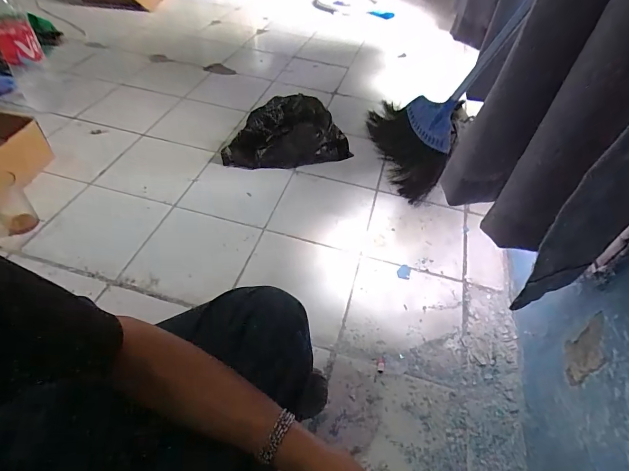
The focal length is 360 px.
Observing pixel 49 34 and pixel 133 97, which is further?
pixel 49 34

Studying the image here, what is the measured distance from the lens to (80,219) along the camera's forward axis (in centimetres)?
72.2

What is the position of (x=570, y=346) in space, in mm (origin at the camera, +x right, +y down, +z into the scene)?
(326, 141, 461)

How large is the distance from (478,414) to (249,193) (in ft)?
1.944

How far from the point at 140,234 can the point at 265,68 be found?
915 millimetres

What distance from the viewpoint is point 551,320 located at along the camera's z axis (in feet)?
1.732

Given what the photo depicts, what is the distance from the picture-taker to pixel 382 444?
49.1 cm

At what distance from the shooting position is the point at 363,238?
739 millimetres

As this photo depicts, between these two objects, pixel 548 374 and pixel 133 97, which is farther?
pixel 133 97

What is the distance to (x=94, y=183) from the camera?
784 millimetres

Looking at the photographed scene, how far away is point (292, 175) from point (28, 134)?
53.5 centimetres

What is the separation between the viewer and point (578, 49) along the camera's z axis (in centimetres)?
36.2

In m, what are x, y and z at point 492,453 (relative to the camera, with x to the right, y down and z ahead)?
(0.240, 0.294, 0.488)

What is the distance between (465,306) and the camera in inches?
25.86

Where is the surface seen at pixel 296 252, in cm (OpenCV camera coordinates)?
(-3.5, 3.4, 70.4)

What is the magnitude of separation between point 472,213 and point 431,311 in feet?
0.971

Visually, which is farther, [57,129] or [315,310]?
[57,129]

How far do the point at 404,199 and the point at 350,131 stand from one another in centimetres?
30.2

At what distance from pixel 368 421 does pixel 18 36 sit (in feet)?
3.431

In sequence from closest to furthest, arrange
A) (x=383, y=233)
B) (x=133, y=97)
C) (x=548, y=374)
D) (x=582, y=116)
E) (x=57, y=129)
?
(x=582, y=116) → (x=548, y=374) → (x=383, y=233) → (x=57, y=129) → (x=133, y=97)

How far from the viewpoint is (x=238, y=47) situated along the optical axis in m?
1.386

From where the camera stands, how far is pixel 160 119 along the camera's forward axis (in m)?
0.982

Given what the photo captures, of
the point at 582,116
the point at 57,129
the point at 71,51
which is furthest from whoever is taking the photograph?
the point at 71,51
